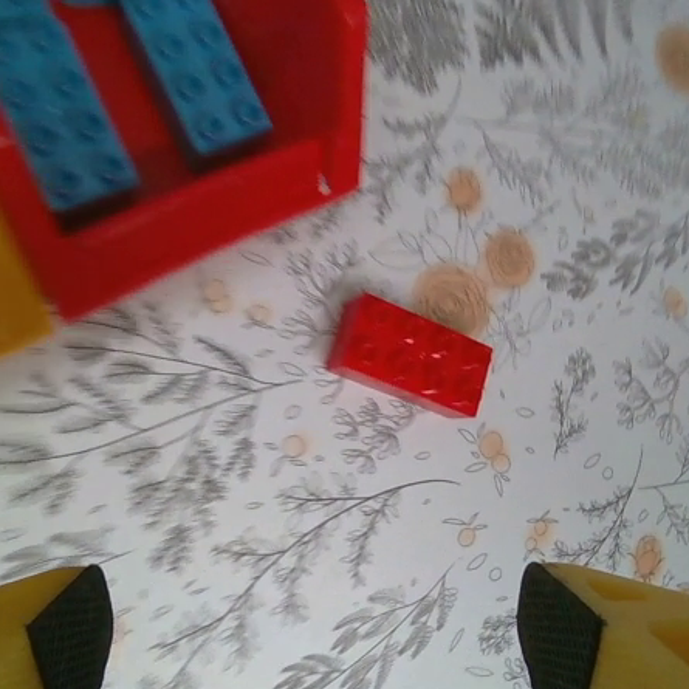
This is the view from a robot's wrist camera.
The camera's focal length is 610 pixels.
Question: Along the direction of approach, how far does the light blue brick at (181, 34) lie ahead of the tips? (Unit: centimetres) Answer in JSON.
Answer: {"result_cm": 18.3}

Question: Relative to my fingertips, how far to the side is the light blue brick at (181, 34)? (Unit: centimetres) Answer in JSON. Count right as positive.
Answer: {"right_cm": -4.7}

